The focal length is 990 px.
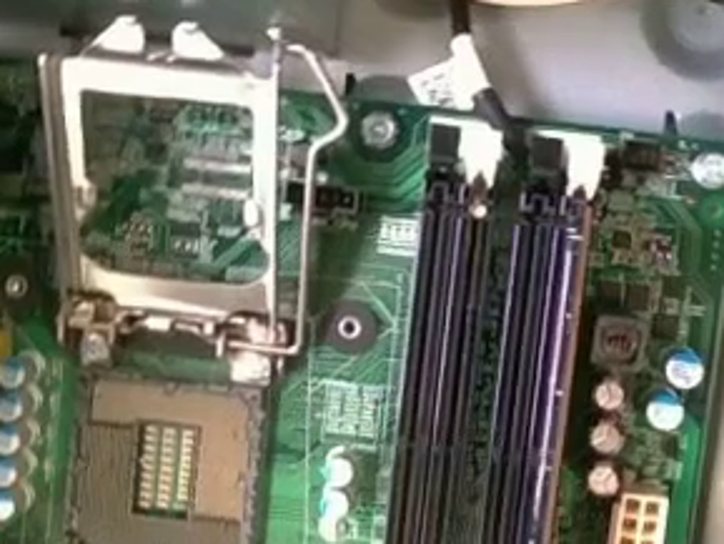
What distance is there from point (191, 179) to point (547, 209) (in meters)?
0.08

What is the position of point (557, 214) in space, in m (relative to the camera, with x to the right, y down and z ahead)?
(0.041, -0.012, 0.204)

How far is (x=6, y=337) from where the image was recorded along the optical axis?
0.23 metres

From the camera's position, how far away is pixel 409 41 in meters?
0.22

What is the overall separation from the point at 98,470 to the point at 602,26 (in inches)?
5.88

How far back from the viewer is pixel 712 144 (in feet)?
0.68

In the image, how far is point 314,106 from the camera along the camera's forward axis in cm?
21.6

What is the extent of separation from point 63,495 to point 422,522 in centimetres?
8.1

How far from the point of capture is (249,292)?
212mm

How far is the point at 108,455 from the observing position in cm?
22.4

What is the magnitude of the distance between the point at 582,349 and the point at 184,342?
87 millimetres

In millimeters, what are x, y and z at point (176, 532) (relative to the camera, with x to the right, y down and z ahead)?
(-41, 58, 223)

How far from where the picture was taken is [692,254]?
0.21 metres

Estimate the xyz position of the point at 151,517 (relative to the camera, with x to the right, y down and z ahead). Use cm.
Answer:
(-4.6, 5.5, 22.3)

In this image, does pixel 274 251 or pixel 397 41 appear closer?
pixel 274 251

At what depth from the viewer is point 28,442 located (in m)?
0.23

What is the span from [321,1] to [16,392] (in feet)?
0.35

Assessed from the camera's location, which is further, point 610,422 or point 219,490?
point 219,490

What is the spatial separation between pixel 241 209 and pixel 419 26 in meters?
0.06

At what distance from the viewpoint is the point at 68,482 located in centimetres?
22.5
